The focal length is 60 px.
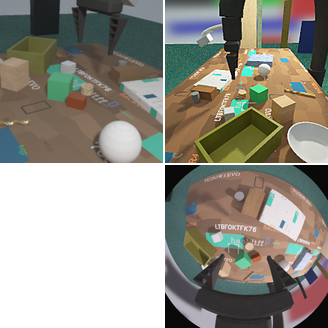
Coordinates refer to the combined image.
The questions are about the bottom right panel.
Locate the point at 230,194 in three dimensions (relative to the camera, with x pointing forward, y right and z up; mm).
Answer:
(141, -55, 186)

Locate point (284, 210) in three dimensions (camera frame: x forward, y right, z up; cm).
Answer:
(14.9, 13.7, 13.1)

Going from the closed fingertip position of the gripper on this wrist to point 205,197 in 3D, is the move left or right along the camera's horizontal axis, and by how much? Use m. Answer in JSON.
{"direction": "left", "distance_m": 0.170}

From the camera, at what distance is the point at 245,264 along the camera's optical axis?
224mm

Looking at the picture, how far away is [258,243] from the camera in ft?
0.768

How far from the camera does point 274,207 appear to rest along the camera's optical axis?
0.487 feet

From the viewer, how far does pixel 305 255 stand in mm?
229

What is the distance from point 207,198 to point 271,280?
657mm

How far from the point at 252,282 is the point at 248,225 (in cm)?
41.4

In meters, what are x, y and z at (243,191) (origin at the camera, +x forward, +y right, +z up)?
(0.138, -0.012, 0.191)

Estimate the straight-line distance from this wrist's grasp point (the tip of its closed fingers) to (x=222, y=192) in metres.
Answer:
0.238

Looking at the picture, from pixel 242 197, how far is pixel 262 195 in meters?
0.057

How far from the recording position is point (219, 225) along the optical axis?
7.78 inches

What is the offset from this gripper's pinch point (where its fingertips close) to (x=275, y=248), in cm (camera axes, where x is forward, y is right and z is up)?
(11.5, 13.6, 1.6)

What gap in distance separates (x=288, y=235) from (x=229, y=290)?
2.896 m

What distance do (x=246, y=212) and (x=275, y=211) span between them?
0.100 metres

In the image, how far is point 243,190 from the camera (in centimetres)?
13.5

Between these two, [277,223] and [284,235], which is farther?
[284,235]

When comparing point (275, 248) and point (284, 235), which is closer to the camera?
point (284, 235)

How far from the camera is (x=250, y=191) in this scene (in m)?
0.114

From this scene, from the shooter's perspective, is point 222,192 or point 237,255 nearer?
point 222,192

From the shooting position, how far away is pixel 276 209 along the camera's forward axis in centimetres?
15.1

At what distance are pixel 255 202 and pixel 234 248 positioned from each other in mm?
195

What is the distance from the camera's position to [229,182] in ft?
0.375
